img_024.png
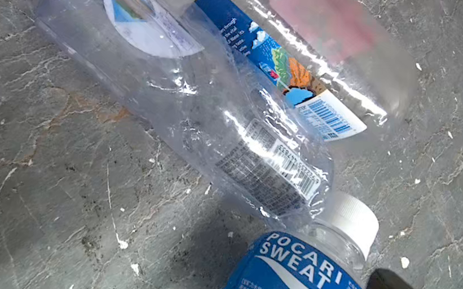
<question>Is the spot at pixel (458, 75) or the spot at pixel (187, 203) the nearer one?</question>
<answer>The spot at pixel (187, 203)</answer>
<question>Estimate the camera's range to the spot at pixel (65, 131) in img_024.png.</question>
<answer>7.0in</answer>
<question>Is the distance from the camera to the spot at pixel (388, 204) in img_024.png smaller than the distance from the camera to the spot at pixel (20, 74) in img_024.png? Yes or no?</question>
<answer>No</answer>
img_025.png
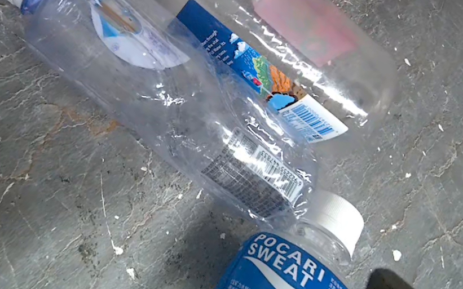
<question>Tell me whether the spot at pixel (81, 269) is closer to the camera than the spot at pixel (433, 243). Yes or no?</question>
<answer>Yes</answer>
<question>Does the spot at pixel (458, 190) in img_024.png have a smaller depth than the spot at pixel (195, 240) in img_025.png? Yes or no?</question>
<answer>No</answer>
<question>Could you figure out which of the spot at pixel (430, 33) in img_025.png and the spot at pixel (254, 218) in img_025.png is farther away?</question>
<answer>The spot at pixel (430, 33) in img_025.png</answer>
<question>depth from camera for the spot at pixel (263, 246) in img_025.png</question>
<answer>7.6in</answer>
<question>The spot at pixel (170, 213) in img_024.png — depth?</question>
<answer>8.0in</answer>
